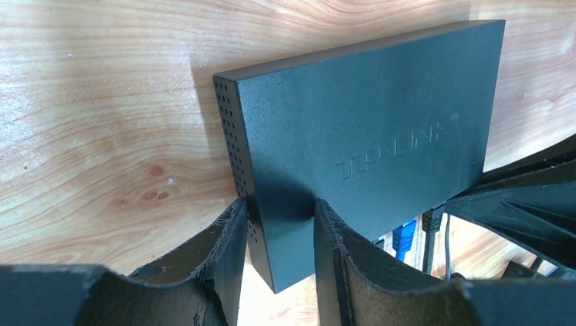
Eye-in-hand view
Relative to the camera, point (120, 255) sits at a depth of 13.6 cm.
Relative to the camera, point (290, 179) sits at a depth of 13.7 cm.
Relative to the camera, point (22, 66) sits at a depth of 10.1 cm.
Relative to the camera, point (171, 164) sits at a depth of 13.6 cm.
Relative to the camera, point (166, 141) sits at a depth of 13.2 cm.
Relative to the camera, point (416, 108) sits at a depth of 16.5 cm.
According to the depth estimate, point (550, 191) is 18.9 cm from the camera.
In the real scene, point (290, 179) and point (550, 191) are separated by 15.7 cm, point to point.
